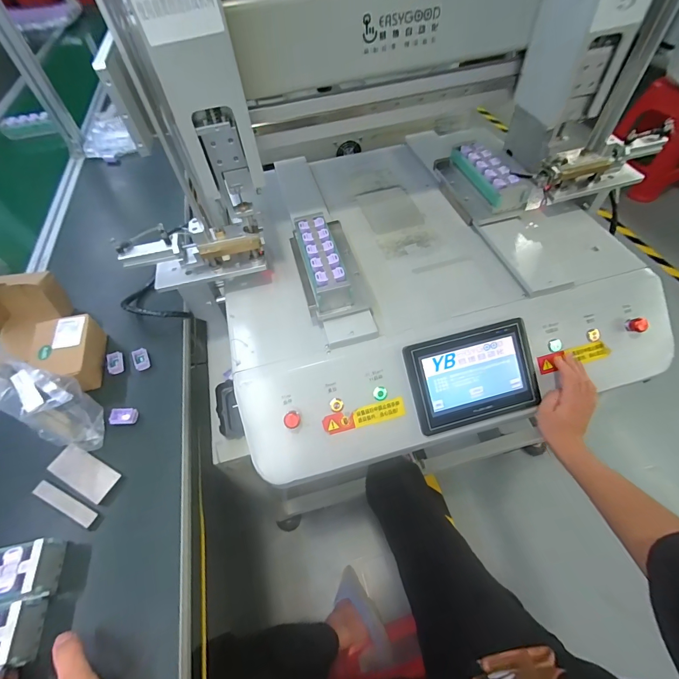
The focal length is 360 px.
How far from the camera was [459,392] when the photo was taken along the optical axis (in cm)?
56.7

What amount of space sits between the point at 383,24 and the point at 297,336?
46.0 cm

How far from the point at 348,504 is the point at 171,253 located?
89.0 cm

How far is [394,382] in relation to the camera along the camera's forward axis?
0.557 m

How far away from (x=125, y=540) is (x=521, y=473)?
3.641 feet

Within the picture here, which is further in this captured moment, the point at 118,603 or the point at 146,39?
the point at 118,603

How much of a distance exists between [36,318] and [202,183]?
0.488 m

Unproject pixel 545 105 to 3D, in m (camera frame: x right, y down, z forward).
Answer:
(0.323, -0.368, 0.560)

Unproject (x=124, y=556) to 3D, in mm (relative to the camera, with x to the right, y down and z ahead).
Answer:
(-280, 283, 464)

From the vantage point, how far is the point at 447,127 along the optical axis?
103.1 cm

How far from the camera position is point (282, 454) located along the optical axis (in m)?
0.535

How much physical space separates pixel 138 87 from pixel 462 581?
2.664ft

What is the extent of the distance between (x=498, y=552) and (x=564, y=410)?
81.2 cm

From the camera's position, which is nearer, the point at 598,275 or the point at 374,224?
the point at 598,275

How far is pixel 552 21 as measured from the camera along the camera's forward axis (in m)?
0.504

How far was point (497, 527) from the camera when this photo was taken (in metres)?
1.124

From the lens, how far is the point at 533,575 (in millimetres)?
1052

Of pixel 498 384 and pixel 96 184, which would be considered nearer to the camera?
pixel 498 384

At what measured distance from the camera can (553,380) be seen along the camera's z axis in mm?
583

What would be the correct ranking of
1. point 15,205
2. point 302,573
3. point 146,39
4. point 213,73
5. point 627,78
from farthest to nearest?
1. point 15,205
2. point 302,573
3. point 627,78
4. point 213,73
5. point 146,39

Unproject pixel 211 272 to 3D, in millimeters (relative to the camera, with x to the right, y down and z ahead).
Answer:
(-216, -113, 602)

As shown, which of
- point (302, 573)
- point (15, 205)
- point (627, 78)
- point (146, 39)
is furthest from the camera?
point (15, 205)

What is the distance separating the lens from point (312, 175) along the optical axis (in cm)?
82.4
